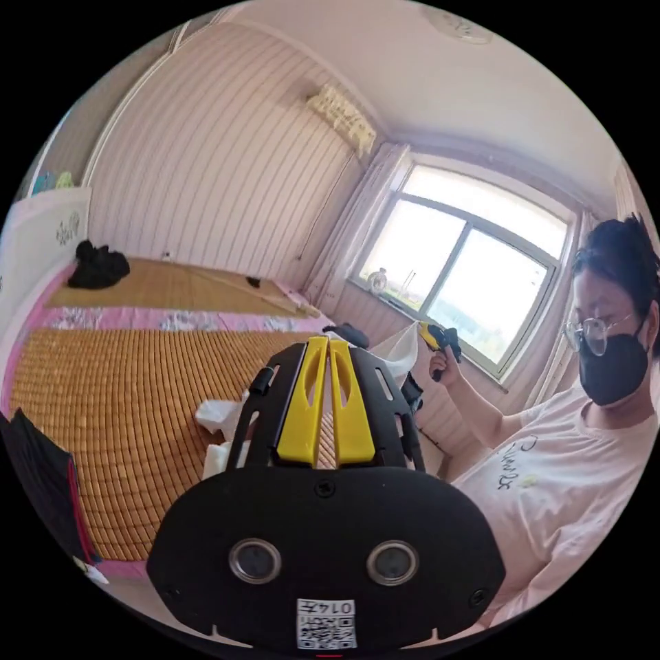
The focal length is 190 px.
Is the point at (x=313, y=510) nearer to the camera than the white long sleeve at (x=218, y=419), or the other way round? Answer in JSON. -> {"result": "point at (x=313, y=510)"}
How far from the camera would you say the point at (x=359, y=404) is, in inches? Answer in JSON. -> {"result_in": 3.1}
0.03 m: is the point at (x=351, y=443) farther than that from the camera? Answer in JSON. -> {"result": true}
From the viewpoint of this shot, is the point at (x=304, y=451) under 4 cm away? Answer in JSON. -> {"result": false}
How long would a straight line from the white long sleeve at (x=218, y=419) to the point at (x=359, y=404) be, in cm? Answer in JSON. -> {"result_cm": 56.1}
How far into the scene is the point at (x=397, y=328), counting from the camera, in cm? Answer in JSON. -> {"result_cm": 175.3}
